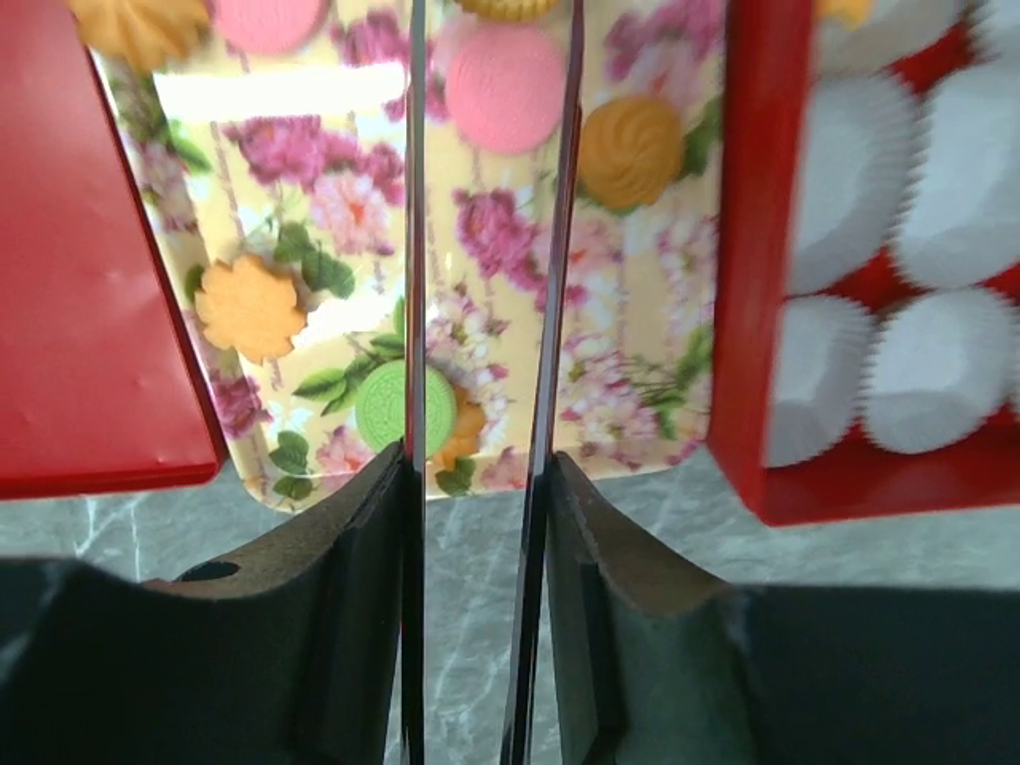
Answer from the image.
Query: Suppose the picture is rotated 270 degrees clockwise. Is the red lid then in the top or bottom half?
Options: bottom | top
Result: bottom
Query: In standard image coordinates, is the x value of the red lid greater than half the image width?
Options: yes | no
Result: no
